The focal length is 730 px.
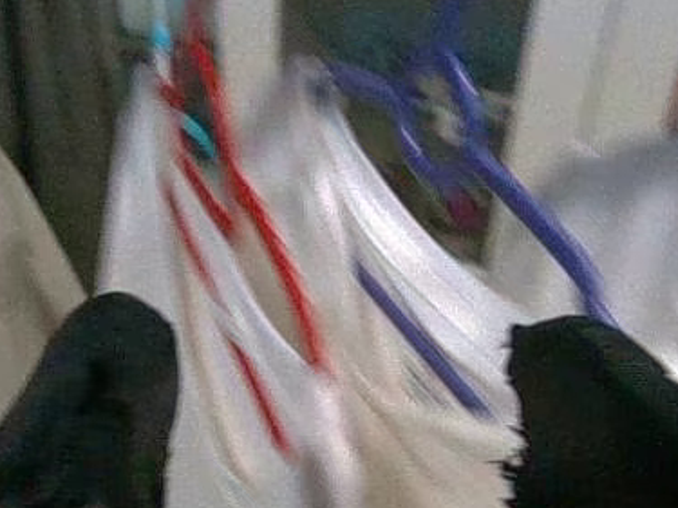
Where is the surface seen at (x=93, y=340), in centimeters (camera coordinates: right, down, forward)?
(-2.9, 1.0, 8.2)

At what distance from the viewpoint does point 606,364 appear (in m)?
0.08

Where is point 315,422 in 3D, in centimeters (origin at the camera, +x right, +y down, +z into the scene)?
(-0.6, 3.9, 16.7)

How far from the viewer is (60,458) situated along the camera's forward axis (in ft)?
0.21

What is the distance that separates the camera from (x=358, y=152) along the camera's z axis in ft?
0.92

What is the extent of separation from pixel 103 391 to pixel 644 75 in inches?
26.64

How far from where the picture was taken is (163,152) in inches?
13.69

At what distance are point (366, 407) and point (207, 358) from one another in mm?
124

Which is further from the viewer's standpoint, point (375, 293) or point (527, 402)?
point (375, 293)

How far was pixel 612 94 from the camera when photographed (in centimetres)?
67.8

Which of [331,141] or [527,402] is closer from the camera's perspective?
[527,402]

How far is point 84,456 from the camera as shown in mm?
66

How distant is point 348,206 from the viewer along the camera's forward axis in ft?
0.89

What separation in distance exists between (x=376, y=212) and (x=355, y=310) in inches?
1.55

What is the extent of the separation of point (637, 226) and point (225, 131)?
0.511 feet

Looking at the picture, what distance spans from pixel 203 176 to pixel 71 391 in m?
0.22

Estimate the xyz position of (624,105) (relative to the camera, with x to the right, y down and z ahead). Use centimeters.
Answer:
(25.5, -13.3, 67.8)

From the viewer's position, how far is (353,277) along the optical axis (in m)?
0.26

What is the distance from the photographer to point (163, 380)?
8.9 cm

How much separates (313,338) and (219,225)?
0.09m
